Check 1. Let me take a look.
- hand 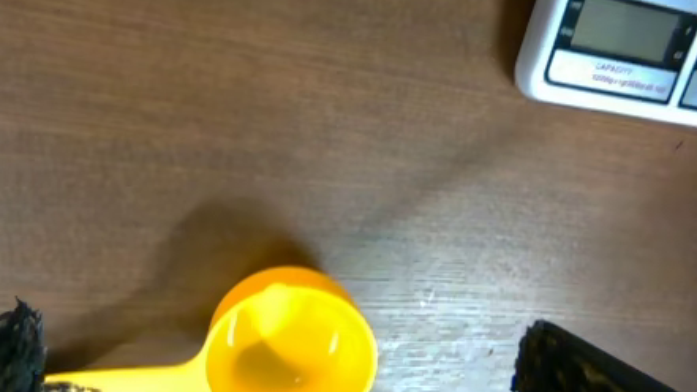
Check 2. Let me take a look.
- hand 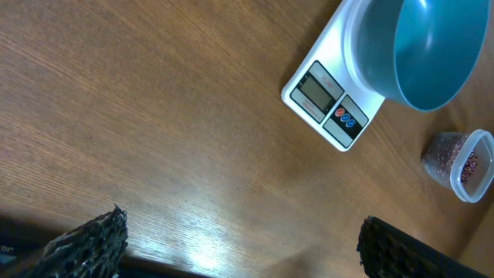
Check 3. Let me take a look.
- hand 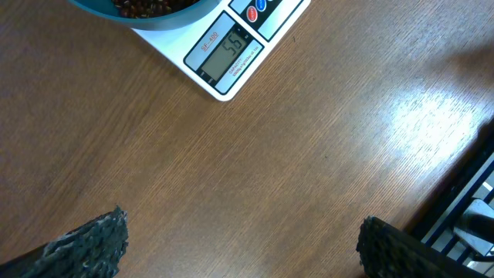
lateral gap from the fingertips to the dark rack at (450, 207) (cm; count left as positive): -22.6
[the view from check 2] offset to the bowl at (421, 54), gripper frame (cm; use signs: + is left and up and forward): [-24.1, +2.7, +29.1]
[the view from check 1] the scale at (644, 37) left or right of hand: right
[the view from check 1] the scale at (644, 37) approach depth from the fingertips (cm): 14.3
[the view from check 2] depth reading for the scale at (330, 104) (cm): 33.5
